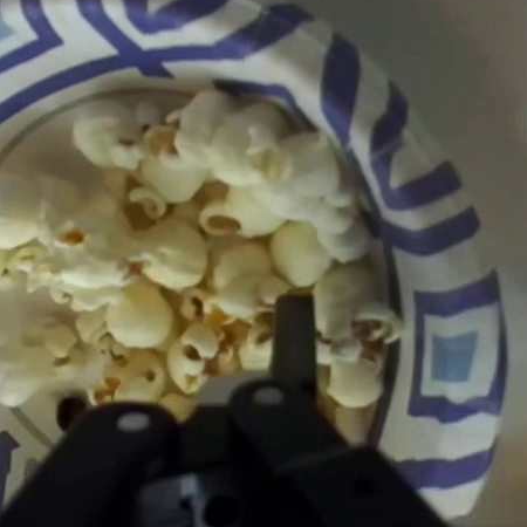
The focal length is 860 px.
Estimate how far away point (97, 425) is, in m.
0.114
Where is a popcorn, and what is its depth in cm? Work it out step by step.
Position in the image: (139, 314)
Endpoints: (117, 341), (162, 296)
Size in pixels = sqrt((162 - 117)^2 + (341 - 296)^2) = 64 px
Physical size ≈ 1.4 cm
Depth = focal length * physical size / size in pixels = 860 * 1.4 / 64 = 18.8 cm
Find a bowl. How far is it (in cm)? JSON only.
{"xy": [67, 24], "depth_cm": 15.0}
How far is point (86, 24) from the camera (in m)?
0.150
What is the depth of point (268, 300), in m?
0.177
